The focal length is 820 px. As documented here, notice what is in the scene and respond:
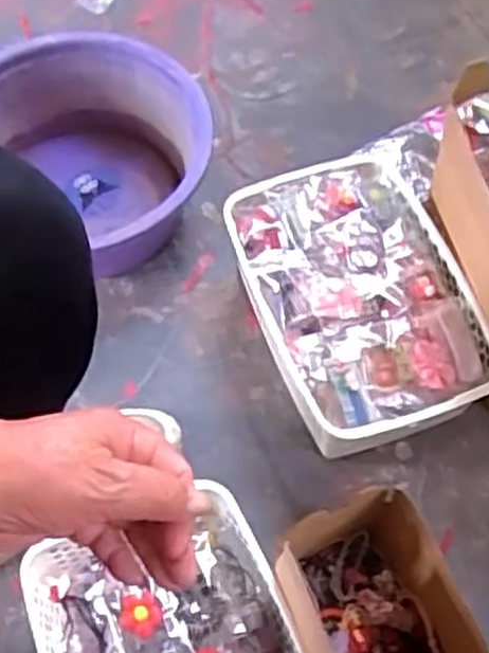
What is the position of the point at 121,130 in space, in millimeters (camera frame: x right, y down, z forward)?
(-150, -234, 1039)

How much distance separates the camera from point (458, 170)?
0.778 metres

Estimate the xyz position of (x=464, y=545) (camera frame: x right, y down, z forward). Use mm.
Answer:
(214, 214, 785)

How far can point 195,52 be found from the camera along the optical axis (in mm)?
1135

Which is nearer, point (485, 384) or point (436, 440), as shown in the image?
point (485, 384)

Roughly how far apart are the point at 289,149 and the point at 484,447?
41.5 cm

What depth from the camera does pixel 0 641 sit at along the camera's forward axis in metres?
0.725

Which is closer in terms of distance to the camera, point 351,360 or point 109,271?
point 351,360

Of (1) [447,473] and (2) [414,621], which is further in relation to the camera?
(1) [447,473]

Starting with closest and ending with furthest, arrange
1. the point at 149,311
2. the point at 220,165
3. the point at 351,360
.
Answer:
the point at 351,360 < the point at 149,311 < the point at 220,165

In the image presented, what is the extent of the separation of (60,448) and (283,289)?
490mm

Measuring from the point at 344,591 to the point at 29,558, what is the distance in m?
0.272

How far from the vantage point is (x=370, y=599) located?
0.694 metres

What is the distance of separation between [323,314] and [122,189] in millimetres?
330

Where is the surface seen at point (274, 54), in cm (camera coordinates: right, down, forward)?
(3.9, -34.7, 112.2)

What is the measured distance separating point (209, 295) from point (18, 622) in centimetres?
39.6

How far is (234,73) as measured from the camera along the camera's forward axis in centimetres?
108.7

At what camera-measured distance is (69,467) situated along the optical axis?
0.336 metres

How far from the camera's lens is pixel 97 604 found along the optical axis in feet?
2.223

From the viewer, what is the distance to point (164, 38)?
1.142 meters

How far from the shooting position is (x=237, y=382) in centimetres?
87.3

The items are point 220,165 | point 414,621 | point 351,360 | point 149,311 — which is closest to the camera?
point 414,621

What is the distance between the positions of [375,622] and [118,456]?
41.8 cm
